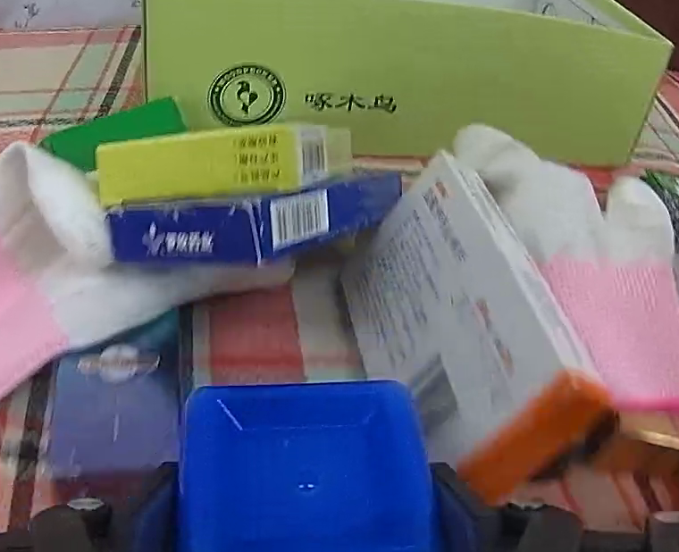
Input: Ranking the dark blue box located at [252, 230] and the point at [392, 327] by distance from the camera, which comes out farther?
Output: the point at [392, 327]
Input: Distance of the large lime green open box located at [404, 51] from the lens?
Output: ~11.6 inches
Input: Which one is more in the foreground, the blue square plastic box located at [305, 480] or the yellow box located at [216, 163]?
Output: the blue square plastic box
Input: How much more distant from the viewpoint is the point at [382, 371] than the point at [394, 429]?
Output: ~3.0 inches
